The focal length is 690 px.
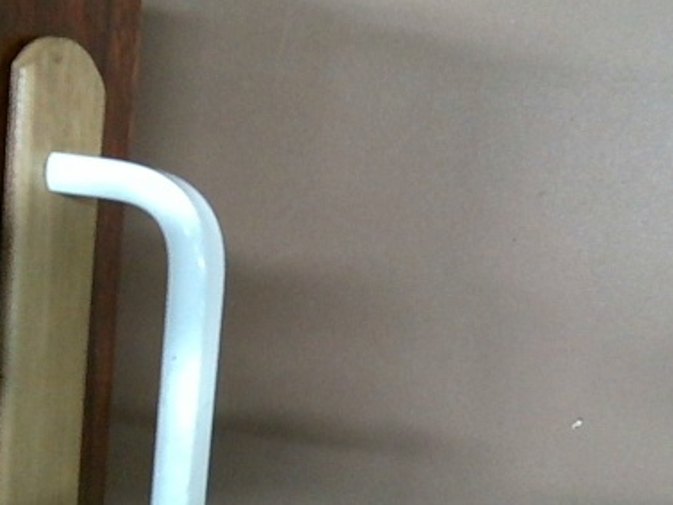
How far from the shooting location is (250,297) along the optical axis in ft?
0.93

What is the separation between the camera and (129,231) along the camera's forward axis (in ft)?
0.96

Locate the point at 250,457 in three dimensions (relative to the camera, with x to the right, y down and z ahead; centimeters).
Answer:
(-3.5, 8.5, 28.6)

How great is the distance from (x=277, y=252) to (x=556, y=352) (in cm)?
11.7

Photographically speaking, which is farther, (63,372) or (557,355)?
(557,355)

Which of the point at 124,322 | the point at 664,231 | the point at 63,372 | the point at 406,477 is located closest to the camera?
the point at 63,372

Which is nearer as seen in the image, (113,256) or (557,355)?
(113,256)

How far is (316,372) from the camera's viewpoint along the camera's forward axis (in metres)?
0.28

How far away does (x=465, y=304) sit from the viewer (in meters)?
0.27

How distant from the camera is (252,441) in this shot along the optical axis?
28.6cm

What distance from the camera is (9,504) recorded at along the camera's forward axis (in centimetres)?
13.4

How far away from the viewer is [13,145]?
135mm

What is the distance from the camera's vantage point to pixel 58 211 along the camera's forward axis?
14.2 cm

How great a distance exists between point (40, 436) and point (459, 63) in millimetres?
197

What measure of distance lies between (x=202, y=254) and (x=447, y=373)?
163 mm

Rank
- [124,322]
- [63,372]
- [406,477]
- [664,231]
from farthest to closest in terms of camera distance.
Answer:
[124,322]
[406,477]
[664,231]
[63,372]

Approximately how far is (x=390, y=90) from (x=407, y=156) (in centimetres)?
2.6

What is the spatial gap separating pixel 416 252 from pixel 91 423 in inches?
5.69

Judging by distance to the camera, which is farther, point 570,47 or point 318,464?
point 318,464

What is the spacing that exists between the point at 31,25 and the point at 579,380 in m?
0.21

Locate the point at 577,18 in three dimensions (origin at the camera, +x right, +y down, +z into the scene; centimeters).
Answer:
(9.1, -8.8, 25.8)

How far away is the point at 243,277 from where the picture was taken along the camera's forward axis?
285 millimetres

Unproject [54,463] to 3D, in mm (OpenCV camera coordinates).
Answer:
(-57, 43, 145)
